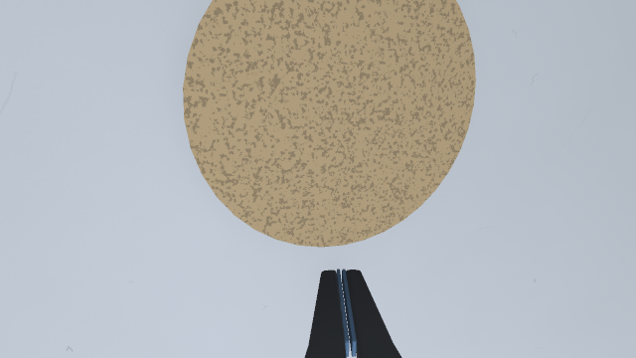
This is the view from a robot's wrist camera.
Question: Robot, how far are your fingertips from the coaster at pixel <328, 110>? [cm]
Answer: 5.9

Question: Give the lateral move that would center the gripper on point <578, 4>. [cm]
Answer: right by 8.4

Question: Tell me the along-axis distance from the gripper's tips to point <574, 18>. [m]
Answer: 0.031

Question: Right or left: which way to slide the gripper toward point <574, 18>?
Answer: right

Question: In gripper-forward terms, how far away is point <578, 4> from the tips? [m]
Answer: 0.032

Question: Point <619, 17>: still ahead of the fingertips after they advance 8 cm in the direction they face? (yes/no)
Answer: no

